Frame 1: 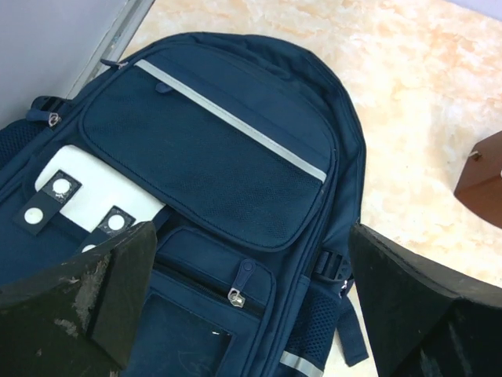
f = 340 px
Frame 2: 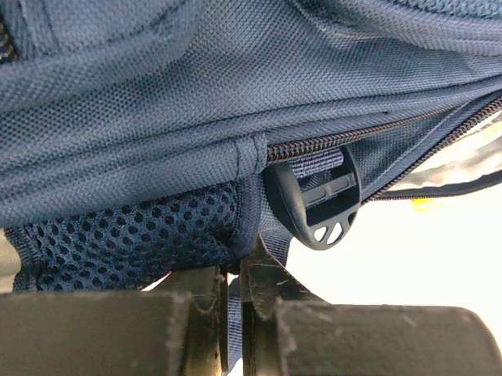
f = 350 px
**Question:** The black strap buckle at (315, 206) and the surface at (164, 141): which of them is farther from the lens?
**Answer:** The black strap buckle at (315, 206).

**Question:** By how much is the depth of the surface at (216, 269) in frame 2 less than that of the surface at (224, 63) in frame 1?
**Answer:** 26.9 centimetres.

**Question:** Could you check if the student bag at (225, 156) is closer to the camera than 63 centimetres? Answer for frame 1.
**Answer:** Yes.

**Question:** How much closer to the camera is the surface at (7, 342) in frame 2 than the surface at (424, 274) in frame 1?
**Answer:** 5.9 centimetres.

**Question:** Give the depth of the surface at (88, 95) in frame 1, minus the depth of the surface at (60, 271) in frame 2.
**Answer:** 25.4 centimetres.

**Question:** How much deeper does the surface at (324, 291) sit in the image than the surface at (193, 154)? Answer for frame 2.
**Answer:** Approx. 12.4 centimetres.

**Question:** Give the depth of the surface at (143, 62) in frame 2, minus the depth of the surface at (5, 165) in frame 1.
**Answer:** -23.8 centimetres.

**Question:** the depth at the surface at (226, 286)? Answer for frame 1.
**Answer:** Approx. 28.7 centimetres.

